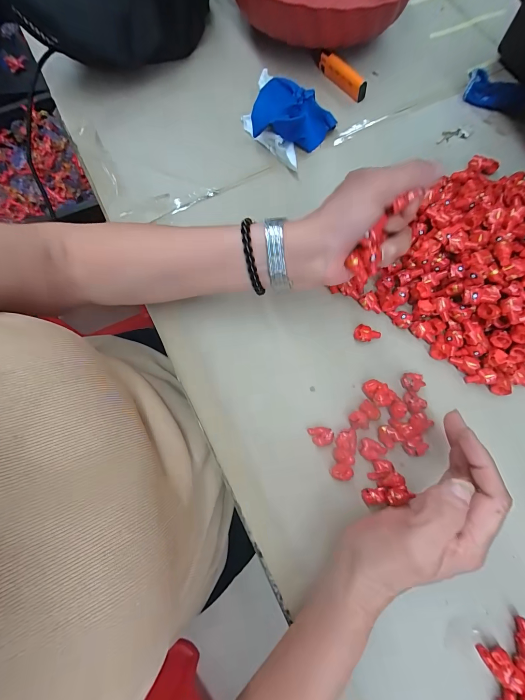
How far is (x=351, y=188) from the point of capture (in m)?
0.229

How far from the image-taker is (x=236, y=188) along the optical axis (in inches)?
14.33

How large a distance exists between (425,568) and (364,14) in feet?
1.787

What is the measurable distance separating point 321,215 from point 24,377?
232 mm

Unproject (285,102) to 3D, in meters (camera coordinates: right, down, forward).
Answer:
(0.027, -0.287, 0.352)

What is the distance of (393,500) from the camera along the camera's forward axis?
0.255 m

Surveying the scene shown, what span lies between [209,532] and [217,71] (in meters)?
0.592

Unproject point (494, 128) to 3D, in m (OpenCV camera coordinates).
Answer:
(0.298, -0.285, 0.390)

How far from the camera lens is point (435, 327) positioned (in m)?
0.310

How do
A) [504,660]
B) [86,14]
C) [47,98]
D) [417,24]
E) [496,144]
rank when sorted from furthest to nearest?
[47,98]
[417,24]
[496,144]
[86,14]
[504,660]

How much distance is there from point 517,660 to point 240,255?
39.7cm

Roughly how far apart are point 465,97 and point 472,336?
34.3cm

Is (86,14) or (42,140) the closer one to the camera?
(86,14)

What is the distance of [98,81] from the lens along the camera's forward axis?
0.415 meters

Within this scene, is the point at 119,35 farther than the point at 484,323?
Yes

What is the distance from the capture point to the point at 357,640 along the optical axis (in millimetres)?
211

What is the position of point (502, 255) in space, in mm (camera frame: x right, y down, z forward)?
(218, -86, 276)

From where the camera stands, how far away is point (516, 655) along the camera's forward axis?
0.246 metres

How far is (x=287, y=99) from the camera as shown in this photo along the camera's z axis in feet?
1.157

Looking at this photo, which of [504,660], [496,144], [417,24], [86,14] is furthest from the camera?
[417,24]

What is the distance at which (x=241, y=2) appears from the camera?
369mm

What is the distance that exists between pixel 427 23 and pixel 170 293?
551 mm
